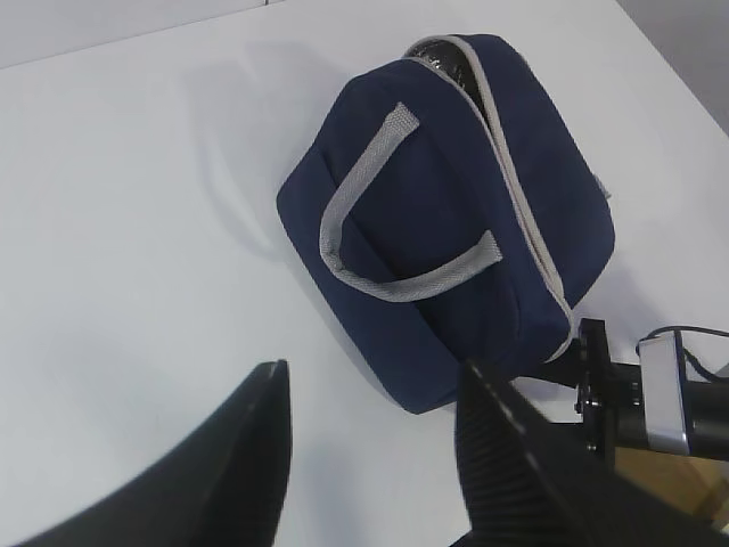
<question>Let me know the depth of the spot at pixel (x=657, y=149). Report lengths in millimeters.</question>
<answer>705</answer>
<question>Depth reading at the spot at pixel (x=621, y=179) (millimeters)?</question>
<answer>671</answer>
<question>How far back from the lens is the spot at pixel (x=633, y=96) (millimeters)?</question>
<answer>733</answer>
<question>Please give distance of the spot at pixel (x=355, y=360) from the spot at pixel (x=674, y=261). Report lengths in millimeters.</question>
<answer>395</answer>
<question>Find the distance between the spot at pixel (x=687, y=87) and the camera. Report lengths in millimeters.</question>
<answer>813</answer>
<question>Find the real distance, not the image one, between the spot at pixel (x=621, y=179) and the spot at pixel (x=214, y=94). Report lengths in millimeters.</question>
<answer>474</answer>
